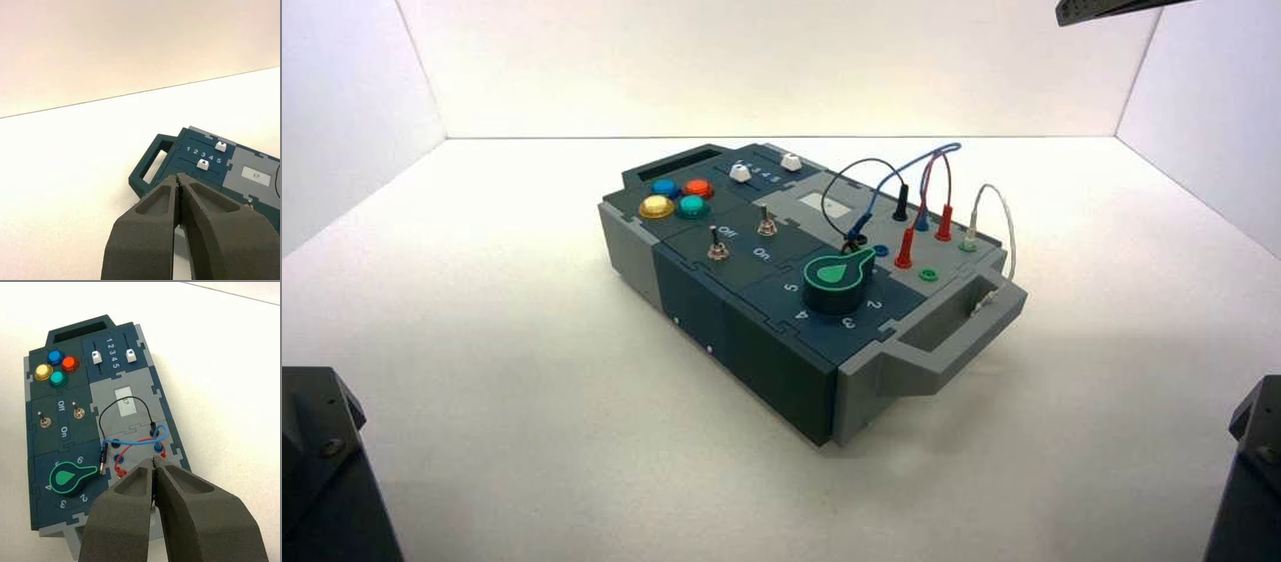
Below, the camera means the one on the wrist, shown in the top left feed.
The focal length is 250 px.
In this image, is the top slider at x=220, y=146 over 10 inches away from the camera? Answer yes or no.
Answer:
yes
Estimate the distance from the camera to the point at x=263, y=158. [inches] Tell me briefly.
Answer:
The camera is 17.9 inches from the point at x=263, y=158.
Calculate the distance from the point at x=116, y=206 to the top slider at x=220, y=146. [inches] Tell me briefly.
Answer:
approx 9.0 inches
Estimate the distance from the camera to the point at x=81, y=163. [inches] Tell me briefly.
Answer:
22.0 inches, roughly.
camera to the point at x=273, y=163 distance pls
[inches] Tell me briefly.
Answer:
Roughly 17.6 inches.
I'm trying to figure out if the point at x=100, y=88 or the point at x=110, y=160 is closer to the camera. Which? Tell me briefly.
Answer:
That would be the point at x=110, y=160.
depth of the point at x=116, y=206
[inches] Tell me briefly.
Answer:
About 19.3 inches.
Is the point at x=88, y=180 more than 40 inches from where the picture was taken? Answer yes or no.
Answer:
no
